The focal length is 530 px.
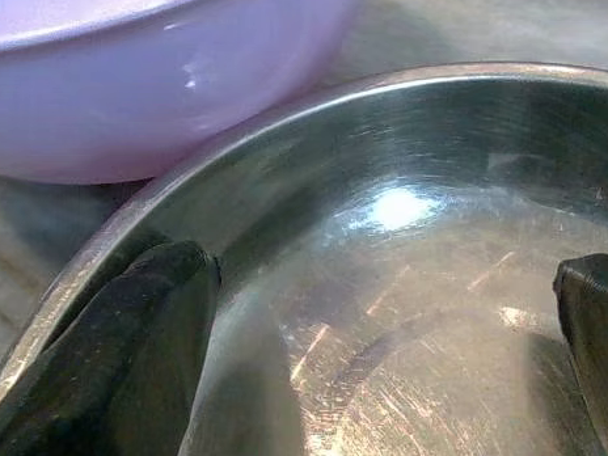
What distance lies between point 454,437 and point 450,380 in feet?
0.037

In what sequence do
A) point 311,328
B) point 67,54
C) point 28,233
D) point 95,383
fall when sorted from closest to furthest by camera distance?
point 95,383 → point 67,54 → point 311,328 → point 28,233

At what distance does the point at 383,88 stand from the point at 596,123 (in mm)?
48

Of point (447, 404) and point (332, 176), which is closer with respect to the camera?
point (447, 404)

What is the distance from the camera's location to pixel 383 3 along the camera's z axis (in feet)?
0.619

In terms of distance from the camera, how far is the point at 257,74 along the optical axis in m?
0.113

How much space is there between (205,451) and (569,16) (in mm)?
171

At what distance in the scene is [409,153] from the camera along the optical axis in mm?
128

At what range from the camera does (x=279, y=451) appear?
103 millimetres

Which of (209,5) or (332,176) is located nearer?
(209,5)

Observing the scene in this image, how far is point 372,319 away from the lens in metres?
0.117

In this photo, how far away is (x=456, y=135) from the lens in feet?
0.408

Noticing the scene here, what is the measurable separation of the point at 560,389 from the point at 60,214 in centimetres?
12.7

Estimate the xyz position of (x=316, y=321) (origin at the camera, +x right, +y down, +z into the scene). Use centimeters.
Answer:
(0.3, 2.1, 11.7)

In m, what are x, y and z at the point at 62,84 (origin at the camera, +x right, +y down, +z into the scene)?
(-0.041, -0.024, 0.094)

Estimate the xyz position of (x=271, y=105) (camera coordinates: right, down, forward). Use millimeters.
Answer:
(-7, -28, 125)

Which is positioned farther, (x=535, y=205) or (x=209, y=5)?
(x=535, y=205)

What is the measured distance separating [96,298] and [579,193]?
0.109 metres

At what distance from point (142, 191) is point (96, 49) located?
25mm

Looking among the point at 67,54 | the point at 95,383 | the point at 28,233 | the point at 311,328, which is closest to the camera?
the point at 95,383

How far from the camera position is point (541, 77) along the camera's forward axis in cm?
11.1

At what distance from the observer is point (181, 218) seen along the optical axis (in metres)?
0.104

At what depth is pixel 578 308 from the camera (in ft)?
0.291
